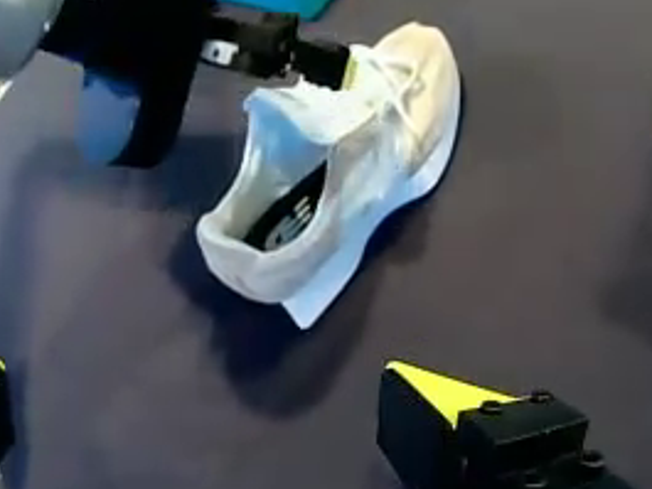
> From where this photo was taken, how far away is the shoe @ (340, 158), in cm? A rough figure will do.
35 cm
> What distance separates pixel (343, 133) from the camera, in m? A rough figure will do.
0.35 m
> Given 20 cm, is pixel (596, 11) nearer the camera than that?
nope
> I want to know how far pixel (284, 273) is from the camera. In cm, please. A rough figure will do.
37 cm
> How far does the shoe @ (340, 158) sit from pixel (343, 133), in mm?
17 mm
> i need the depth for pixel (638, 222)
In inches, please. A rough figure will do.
14 in
